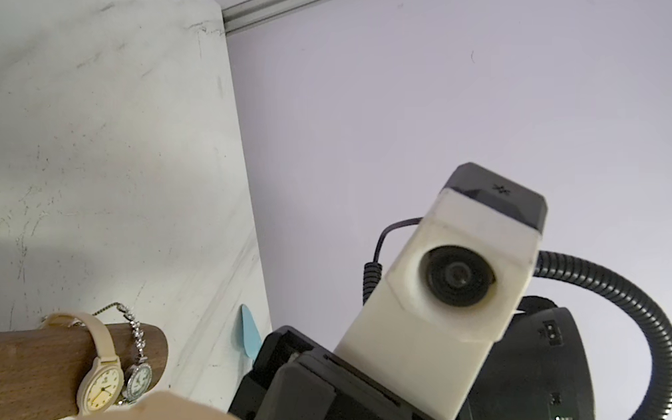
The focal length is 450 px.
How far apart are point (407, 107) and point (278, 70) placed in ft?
0.780

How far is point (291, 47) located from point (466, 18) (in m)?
0.287

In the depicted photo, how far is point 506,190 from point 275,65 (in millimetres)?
749

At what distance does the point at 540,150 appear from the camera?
2.476 ft

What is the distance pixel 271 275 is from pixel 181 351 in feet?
1.152

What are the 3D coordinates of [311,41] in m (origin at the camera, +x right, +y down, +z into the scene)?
(-0.049, -0.267, 0.828)

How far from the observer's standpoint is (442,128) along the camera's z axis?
78.4 centimetres

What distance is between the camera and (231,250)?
670 mm

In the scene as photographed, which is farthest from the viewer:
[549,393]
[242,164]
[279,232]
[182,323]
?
[279,232]

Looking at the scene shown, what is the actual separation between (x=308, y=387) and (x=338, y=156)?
68.4 centimetres

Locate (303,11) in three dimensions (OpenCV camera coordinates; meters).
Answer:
(-0.064, -0.314, 0.832)

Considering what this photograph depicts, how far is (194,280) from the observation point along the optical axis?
55.2 centimetres

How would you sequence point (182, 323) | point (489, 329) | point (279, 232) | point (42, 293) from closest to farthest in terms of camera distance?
point (489, 329), point (42, 293), point (182, 323), point (279, 232)

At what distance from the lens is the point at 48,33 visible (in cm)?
39.2

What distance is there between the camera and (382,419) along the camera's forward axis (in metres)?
0.148

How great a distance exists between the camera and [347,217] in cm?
81.3

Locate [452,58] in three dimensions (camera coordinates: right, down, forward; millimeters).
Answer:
(179, -218, 782)

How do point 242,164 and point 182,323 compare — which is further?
point 242,164

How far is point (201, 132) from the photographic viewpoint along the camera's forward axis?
0.639 meters

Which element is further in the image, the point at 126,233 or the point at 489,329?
the point at 126,233

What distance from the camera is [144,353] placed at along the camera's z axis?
1.009ft

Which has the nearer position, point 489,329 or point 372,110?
point 489,329
